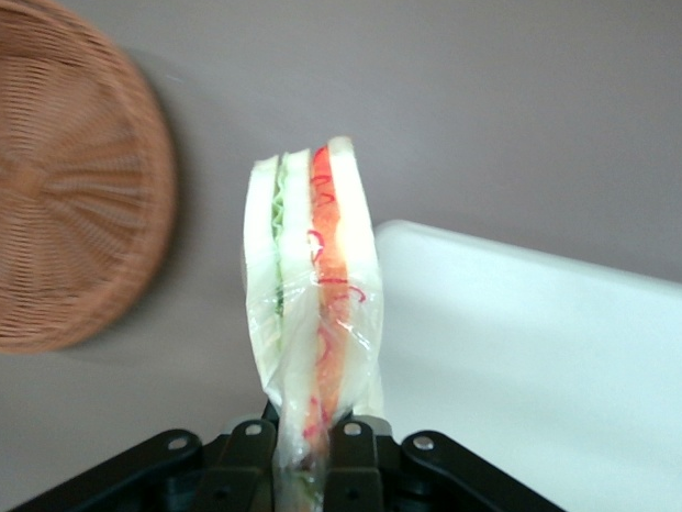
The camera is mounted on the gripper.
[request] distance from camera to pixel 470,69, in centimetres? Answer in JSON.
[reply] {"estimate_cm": 37.4}
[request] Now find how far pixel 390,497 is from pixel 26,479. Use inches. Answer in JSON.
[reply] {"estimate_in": 19.4}
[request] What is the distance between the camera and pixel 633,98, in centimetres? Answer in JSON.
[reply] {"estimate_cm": 37.0}
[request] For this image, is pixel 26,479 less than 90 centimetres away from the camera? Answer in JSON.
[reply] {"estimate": true}
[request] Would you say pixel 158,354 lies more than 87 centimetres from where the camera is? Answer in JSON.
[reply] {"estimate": false}
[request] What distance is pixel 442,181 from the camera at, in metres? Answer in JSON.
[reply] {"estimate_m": 0.385}
